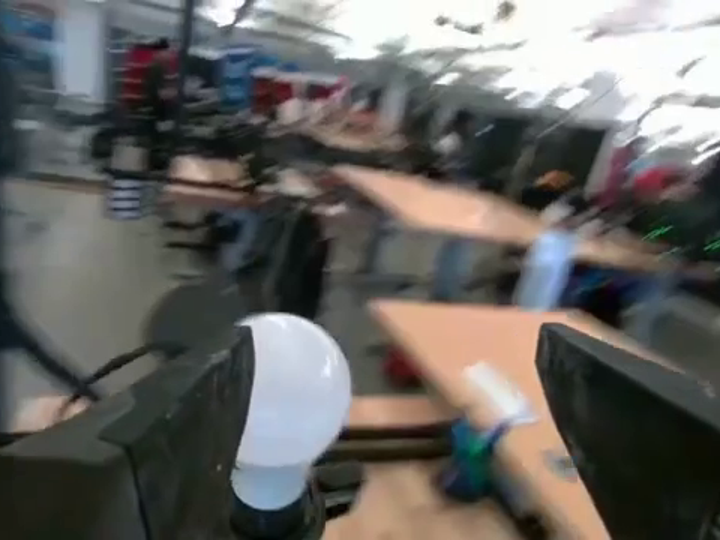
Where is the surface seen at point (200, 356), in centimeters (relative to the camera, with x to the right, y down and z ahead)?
(-2.9, 1.5, 8.6)

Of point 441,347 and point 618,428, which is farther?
point 441,347

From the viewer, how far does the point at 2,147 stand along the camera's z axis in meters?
0.507

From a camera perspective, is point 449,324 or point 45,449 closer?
point 45,449

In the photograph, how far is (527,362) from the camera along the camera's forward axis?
1151 millimetres

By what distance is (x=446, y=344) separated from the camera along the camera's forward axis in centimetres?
115.6

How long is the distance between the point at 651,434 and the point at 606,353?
0.017 meters

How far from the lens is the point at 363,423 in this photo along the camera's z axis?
878mm

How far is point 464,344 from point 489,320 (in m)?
0.224

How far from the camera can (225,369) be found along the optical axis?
8.7 cm

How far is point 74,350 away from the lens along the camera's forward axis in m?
2.101

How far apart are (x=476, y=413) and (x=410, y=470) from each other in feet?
0.562

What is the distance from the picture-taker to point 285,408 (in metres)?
0.175

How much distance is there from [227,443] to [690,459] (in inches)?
2.83

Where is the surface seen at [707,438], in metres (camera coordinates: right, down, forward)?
(0.044, 0.021, 0.062)

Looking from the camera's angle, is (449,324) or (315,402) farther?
(449,324)

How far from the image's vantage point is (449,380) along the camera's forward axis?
0.992m

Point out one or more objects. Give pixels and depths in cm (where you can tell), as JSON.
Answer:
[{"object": "lightbulb", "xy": [293, 386], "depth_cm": 17.7}, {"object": "dark socket", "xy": [269, 515]}]
